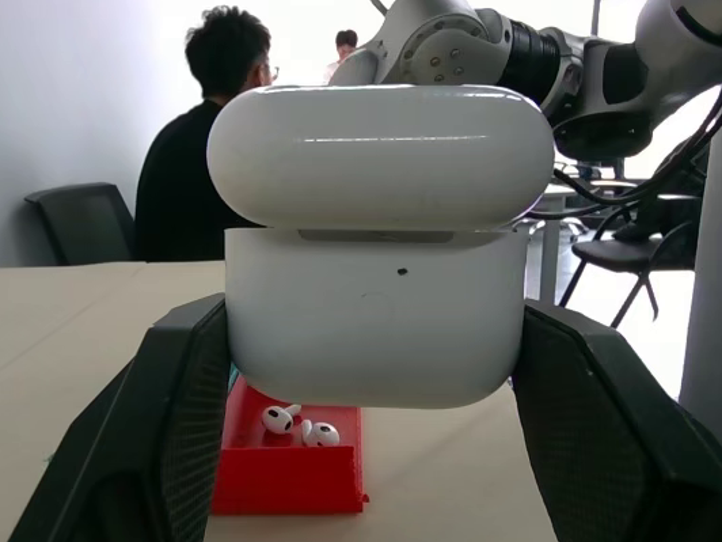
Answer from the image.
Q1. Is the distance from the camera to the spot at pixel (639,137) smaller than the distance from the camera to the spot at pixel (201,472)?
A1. No.

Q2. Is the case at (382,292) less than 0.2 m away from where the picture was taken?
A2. Yes.

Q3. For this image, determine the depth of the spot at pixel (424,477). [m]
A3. 0.295 m.

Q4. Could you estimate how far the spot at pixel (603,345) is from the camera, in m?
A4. 0.075 m.

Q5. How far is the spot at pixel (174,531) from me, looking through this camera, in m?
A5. 0.063 m.

